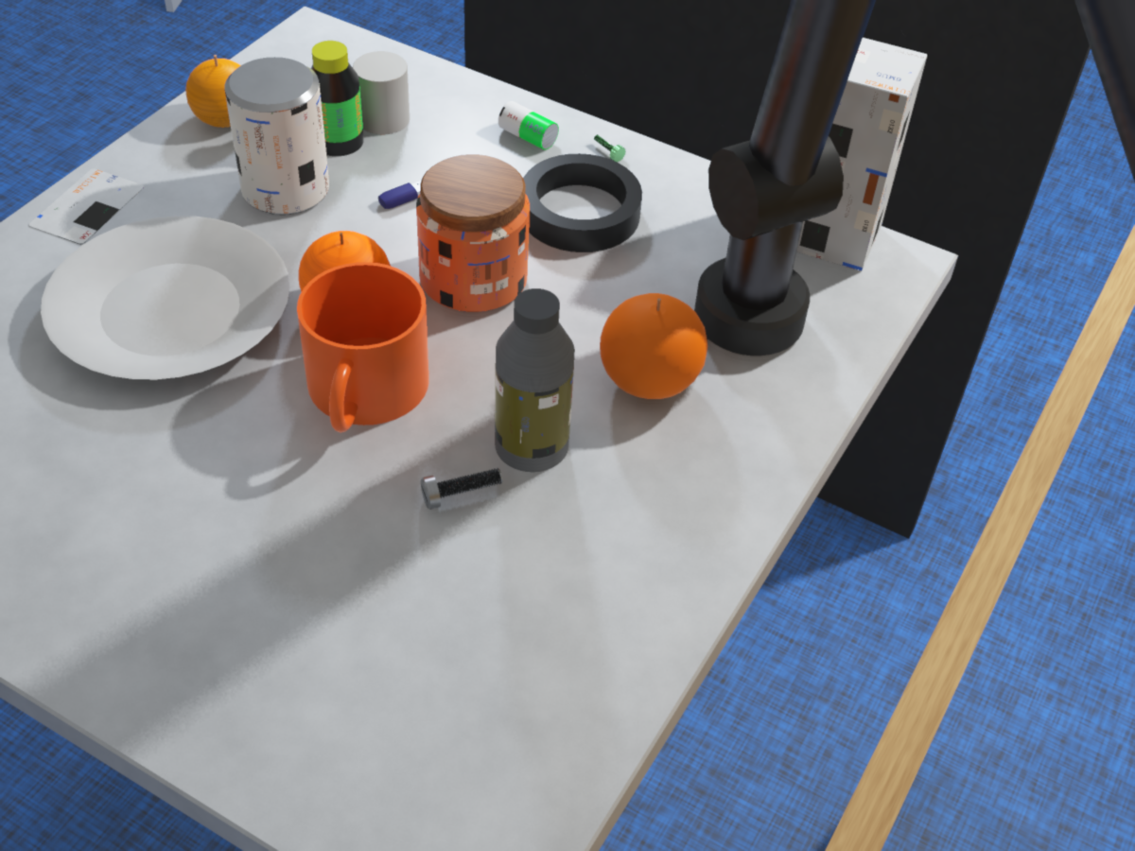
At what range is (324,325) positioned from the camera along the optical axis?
1037 mm

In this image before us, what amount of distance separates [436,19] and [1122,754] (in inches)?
71.18

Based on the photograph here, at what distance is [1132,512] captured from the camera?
6.303 feet

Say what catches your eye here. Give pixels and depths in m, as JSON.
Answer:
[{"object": "plate", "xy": [165, 297], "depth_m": 1.088}, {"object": "jar", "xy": [473, 233], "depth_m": 1.037}]

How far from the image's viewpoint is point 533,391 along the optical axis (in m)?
0.928

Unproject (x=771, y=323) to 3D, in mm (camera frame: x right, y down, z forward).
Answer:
(154, -77, 1053)

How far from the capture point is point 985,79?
1.391 m

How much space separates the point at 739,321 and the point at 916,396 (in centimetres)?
71.7

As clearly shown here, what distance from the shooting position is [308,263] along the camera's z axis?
104.5 cm

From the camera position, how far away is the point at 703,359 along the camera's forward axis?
1.014m

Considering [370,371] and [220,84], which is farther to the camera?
[220,84]

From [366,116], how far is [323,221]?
0.131 metres

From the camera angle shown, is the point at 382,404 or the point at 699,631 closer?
the point at 699,631

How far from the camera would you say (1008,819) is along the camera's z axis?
63.05 inches

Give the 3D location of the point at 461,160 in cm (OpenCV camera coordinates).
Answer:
(-8.2, -20.4, 107.1)

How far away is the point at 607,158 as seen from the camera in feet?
3.938

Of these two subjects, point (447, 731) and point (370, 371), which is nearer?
point (447, 731)

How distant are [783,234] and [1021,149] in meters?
0.531
